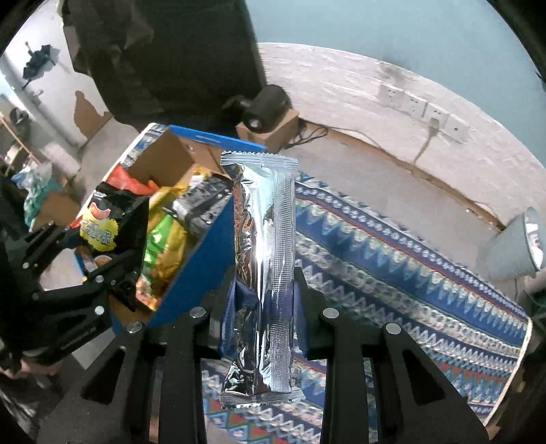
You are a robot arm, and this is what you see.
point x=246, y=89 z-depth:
75.9 cm
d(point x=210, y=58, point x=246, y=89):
24.1 cm
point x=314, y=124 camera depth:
88.6 cm
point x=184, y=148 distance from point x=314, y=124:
69.9 cm
